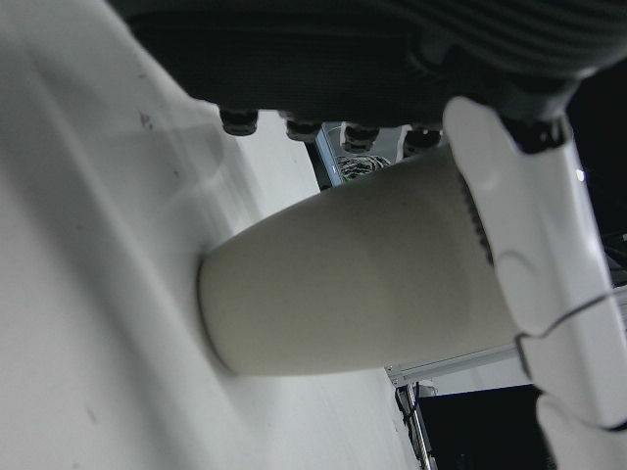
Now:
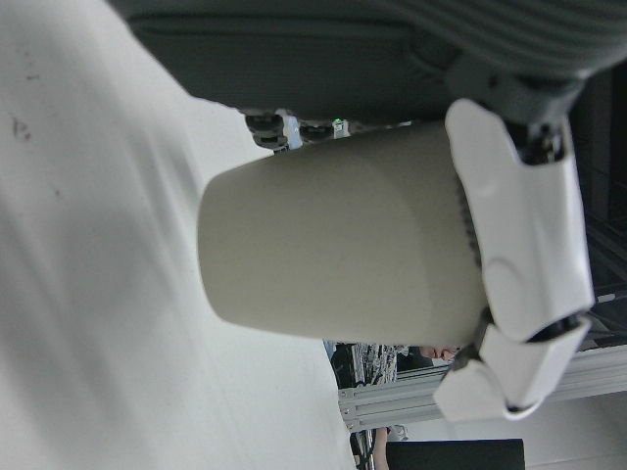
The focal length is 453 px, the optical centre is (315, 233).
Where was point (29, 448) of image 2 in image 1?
[201, 376]
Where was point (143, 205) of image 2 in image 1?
[225, 181]
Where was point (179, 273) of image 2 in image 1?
hidden
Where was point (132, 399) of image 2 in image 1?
hidden
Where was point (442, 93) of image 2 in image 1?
on the gripper
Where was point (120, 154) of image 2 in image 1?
[203, 137]
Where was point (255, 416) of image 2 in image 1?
hidden
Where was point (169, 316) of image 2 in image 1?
hidden
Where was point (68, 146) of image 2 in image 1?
[173, 133]
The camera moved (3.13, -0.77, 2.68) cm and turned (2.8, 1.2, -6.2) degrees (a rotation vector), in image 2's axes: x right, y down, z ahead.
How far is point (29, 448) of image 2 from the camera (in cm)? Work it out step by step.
Same point in image 1: (201, 376)
Lens distortion: small
Without the rotation = (201, 376) rotated by (-2.8, -1.2, 6.2) degrees = (173, 388)
Parallax in x = 173 - 29 = 144 px
Pixels from centre = 173 - 315 = -142 px
Depth = (focal length · move right - pixels from centre · move ahead) / parallax = (453 · 3.13 - (-142) · 2.68) / 144 = (1417.89 - (-380.56)) / 144 = 1798.45 / 144 = 12.5 cm
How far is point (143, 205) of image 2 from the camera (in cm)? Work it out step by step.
Same point in image 1: (225, 181)
Lens distortion: small
Without the rotation = (225, 181) rotated by (-2.8, -1.2, 6.2) degrees = (221, 193)
Parallax in x = 221 - 143 = 78 px
Pixels from centre = 221 - 315 = -94 px
Depth = (focal length · move right - pixels from centre · move ahead) / parallax = (453 · 3.13 - (-94) · 2.68) / 78 = (1417.89 - (-251.92)) / 78 = 1669.81 / 78 = 21.4 cm
